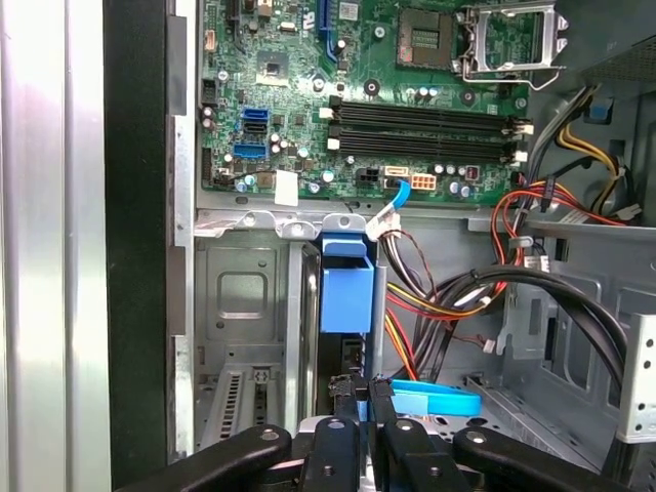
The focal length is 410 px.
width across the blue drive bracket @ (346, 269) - 21 mm
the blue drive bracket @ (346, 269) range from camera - 163 mm
